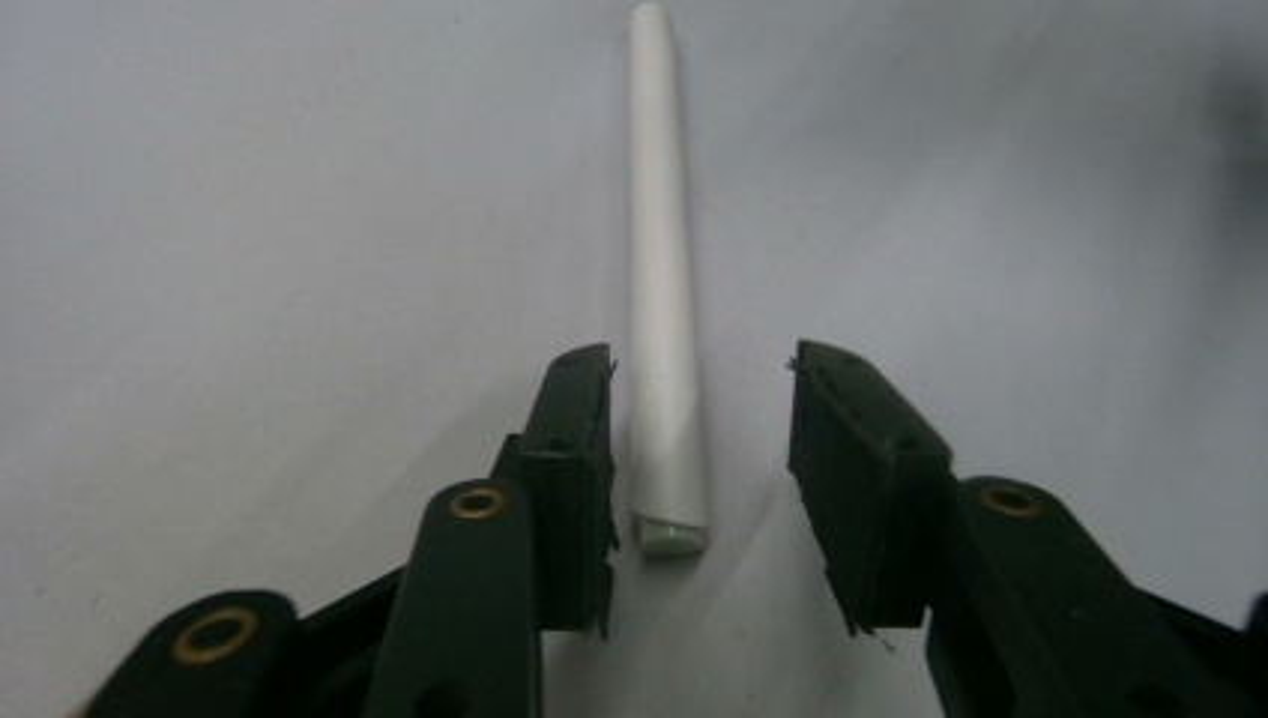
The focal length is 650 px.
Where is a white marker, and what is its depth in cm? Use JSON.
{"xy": [668, 438], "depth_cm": 11.6}
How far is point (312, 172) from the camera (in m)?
0.155
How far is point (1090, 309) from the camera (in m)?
0.143
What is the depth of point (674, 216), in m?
0.147
